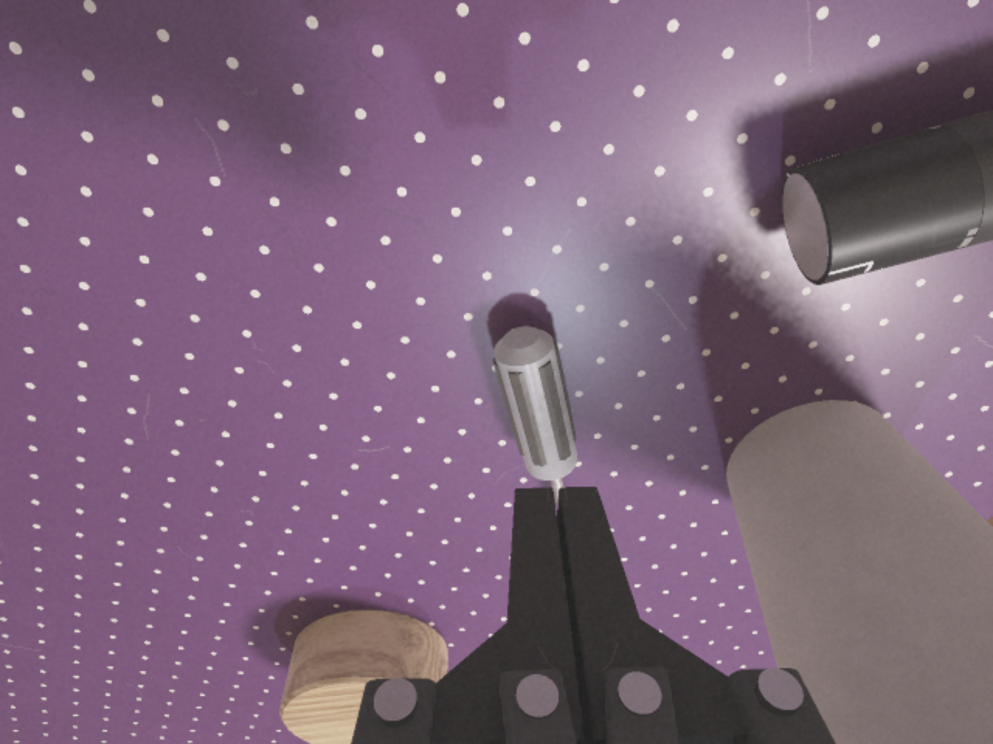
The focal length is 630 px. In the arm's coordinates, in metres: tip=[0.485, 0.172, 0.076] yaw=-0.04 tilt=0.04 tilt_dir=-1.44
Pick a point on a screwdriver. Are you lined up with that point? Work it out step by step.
Screwdriver: pixel (537, 403)
Spot straight below the gripper: (524, 285)
Offset right in the picture ≈ 0.003 m
Offset up in the picture ≈ -0.026 m
Picture right, in the arm's axes = (cos(yaw), sin(yaw)) = (cos(-0.04), sin(-0.04)) = (0.999, -0.040)
Picture up, in the arm's axes = (-sin(yaw), cos(yaw)) = (0.040, 0.999)
Move = offset right × picture right + offset up × picture up = 0.003 × (0.999, -0.040) + (-0.026) × (0.040, 0.999) = (0.002, -0.026) m
New position = tip + move = (0.485, 0.172) + (0.002, -0.026) = (0.487, 0.146) m
Distance to move = √(0.002² + (-0.026)²) = 0.026 m
Lined up (within 0.02 m)? 0.026 ≥ 0.02, so no
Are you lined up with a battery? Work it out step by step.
Battery: pixel (892, 200)
Spot straight below the gripper: (524, 285)
Offset right in the picture ≈ 0.070 m
Offset up in the picture ≈ 0.031 m
Picture right, in the arm's axes = (cos(yaw), sin(yaw)) = (cos(-0.04), sin(-0.04)) = (0.999, -0.040)
Picture up, in the arm's axes = (-sin(yaw), cos(yaw)) = (0.040, 0.999)
Move = offset right × picture right + offset up × picture up = 0.070 × (0.999, -0.040) + 0.031 × (0.040, 0.999) = (0.071, 0.028) m
New position = tip + move = (0.485, 0.172) + (0.071, 0.028) = (0.556, 0.200) m
Distance to move = √(0.071² + 0.028²) = 0.076 m
Lined up (within 0.02 m)? 0.076 ≥ 0.02, so no
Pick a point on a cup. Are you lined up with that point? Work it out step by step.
Cup: pixel (868, 575)
Spot straight below the gripper: (524, 285)
Offset right in the picture ≈ 0.074 m
Offset up in the picture ≈ -0.041 m
Picture right, in the arm's axes = (cos(yaw), sin(yaw)) = (cos(-0.04), sin(-0.04)) = (0.999, -0.040)
Picture up, in the arm's axes = (-sin(yaw), cos(yaw)) = (0.040, 0.999)
Move = offset right × picture right + offset up × picture up = 0.074 × (0.999, -0.040) + (-0.041) × (0.040, 0.999) = (0.072, -0.044) m
New position = tip + move = (0.485, 0.172) + (0.072, -0.044) = (0.557, 0.128) m
Distance to move = √(0.072² + (-0.044)²) = 0.084 m
Lined up (within 0.02 m)? 0.084 ≥ 0.02, so no
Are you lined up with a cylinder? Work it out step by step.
Cylinder: pixel (349, 662)
Spot straight below the gripper: (524, 285)
Offset right in the picture ≈ -0.061 m
Offset up in the picture ≈ -0.143 m
Picture right, in the arm's axes = (cos(yaw), sin(yaw)) = (cos(-0.04), sin(-0.04)) = (0.999, -0.040)
Picture up, in the arm's axes = (-sin(yaw), cos(yaw)) = (0.040, 0.999)
Move = offset right × picture right + offset up × picture up = -0.061 × (0.999, -0.040) + (-0.143) × (0.040, 0.999) = (-0.067, -0.140) m
New position = tip + move = (0.485, 0.172) + (-0.067, -0.140) = (0.418, 0.032) m
Distance to move = √((-0.067)² + (-0.140)²) = 0.155 m
Lined up (within 0.02 m)? 0.155 ≥ 0.02, so no
